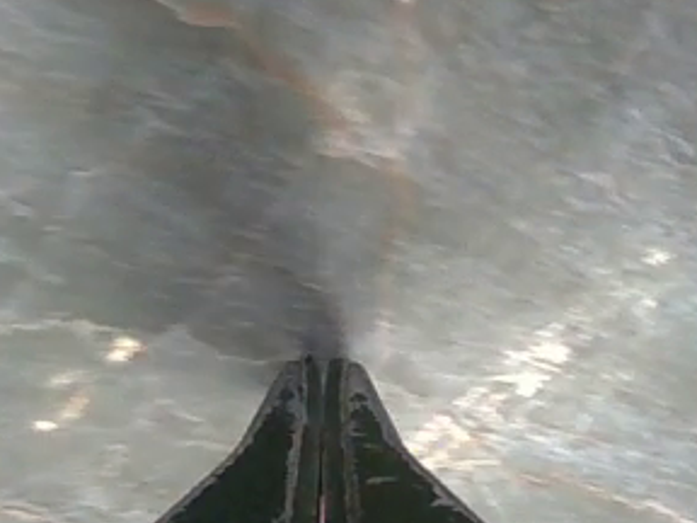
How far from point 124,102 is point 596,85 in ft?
0.199

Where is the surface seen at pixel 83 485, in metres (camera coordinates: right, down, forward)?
(-0.039, 0.033, 0.153)

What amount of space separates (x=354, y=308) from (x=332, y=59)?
0.120 feet

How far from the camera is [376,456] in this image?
106 millimetres

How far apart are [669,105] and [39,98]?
8.2 cm

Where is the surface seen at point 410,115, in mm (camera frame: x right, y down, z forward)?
(8, -19, 134)

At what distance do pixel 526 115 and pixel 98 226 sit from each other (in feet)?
0.188

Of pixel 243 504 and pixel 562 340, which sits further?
pixel 562 340

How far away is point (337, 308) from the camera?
146 millimetres

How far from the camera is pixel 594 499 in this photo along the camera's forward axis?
0.176m

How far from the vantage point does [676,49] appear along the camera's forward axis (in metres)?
0.137

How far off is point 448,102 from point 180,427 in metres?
0.060

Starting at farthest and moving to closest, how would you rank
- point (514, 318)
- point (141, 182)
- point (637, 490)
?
point (637, 490), point (514, 318), point (141, 182)

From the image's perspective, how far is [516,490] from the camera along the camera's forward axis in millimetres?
171

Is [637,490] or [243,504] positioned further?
[637,490]

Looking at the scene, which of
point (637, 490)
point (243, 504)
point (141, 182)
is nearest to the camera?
point (243, 504)

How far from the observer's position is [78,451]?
0.150 metres

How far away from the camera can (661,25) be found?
135mm

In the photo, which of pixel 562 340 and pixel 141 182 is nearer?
pixel 141 182

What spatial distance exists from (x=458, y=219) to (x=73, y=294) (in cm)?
5.2

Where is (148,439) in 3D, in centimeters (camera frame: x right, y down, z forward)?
(-2.9, 2.6, 15.2)

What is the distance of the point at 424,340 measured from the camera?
152mm

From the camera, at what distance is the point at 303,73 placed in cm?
12.9
